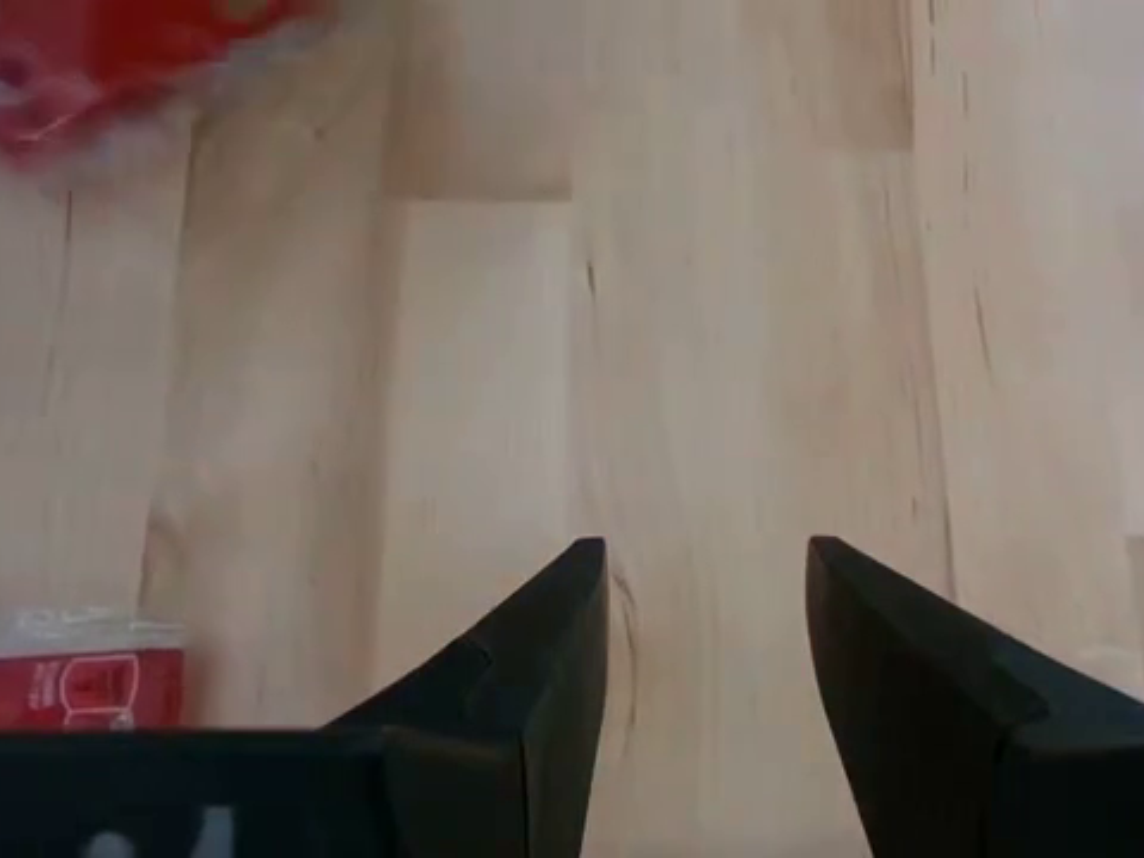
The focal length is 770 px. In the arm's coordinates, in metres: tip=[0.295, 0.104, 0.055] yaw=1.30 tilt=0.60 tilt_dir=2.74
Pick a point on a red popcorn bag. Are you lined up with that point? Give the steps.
Red popcorn bag: pixel (79, 668)
Where the gripper would land if lowered vertically: (663, 586)
Offset right in the image ~ -0.119 m
Offset up in the image ~ -0.016 m
Image right, in the arm's axes = (cos(yaw), sin(yaw)) = (cos(1.30), sin(1.30)) = (0.267, 0.964)
Image up, in the arm's axes = (-sin(yaw), cos(yaw)) = (-0.964, 0.267)
Move = offset right * image right + offset up * image up = -0.119 * (0.267, 0.964) + (-0.016) * (-0.964, 0.267) = (-0.016, -0.119) m
Target = tip + move = (0.295, 0.104) + (-0.016, -0.119) = (0.279, -0.015) m
Length of the move = sqrt((-0.016)**2 + (-0.119)**2) = 0.120 m
Lined up (within 0.02 m)? 0.120 >= 0.02, so no
